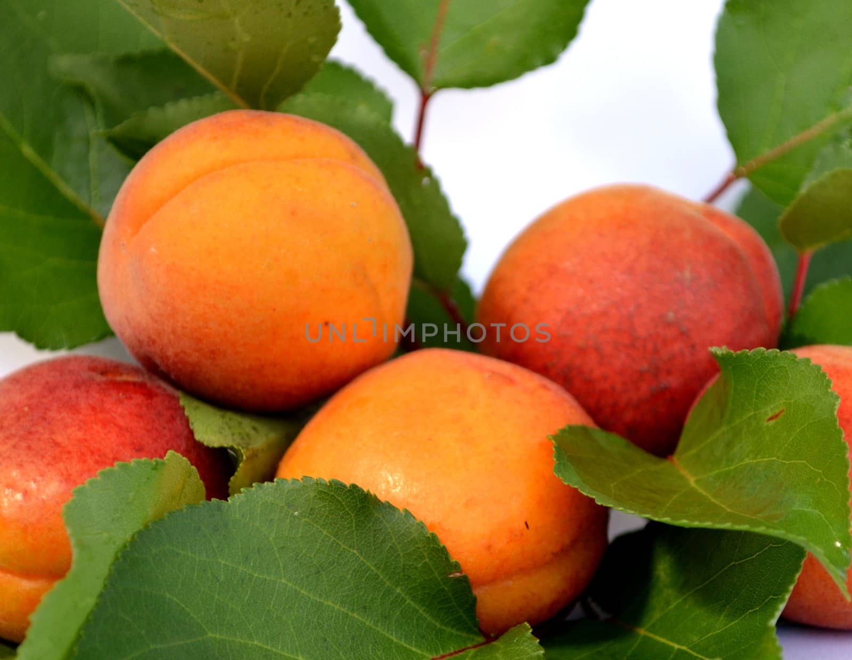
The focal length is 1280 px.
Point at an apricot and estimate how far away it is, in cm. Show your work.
Location: (467, 473)
Edge pixels: (354, 381), (592, 573)
Size in the image = sqrt((592 - 354)**2 + (573 - 381)**2) = 306 px
Real size ~ 4.5 cm
Depth = focal length * real size / size in the image = 1280 * 4.5 / 306 = 18.8 cm
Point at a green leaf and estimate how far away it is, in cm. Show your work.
Location: (219, 101)
Edge pixels: (109, 132), (375, 86)
Size in the image = sqrt((375 - 109)**2 + (132 - 86)**2) = 270 px
Real size ~ 4.5 cm
Depth = focal length * real size / size in the image = 1280 * 4.5 / 270 = 21.3 cm
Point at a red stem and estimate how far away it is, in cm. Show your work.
Location: (421, 124)
Edge pixels: (417, 166), (425, 91)
Size in the image = sqrt((425 - 417)**2 + (166 - 91)**2) = 75 px
Real size ~ 1.3 cm
Depth = focal length * real size / size in the image = 1280 * 1.3 / 75 = 22.2 cm
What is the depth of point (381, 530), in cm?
17.9
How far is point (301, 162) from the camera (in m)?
0.20
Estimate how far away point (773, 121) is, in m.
0.23
